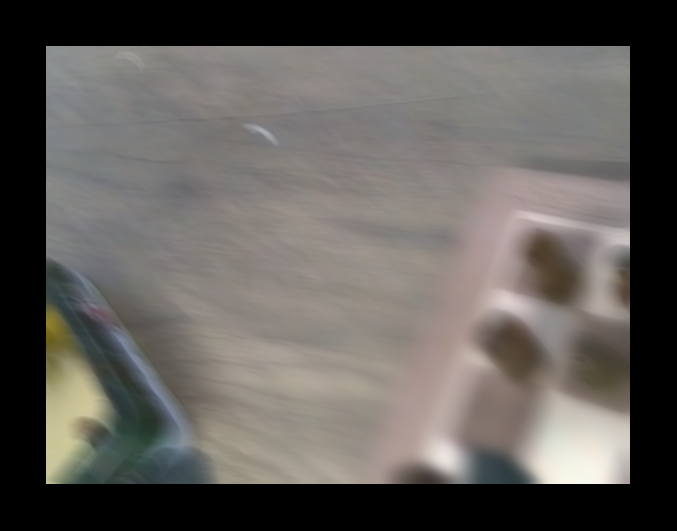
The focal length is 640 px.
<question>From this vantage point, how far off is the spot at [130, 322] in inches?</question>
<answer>I'd say 15.1 inches.</answer>
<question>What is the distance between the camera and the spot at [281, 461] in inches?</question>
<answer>Approximately 11.7 inches.</answer>
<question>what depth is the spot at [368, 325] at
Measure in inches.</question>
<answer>Maybe 12.0 inches.</answer>
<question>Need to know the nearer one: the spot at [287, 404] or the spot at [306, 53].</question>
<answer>The spot at [287, 404] is closer to the camera.</answer>
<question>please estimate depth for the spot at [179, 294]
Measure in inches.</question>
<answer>Close to 14.7 inches.</answer>
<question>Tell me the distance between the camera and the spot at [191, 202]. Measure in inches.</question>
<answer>15.8 inches.</answer>
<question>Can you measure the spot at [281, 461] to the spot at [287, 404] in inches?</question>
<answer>I get 1.1 inches.</answer>
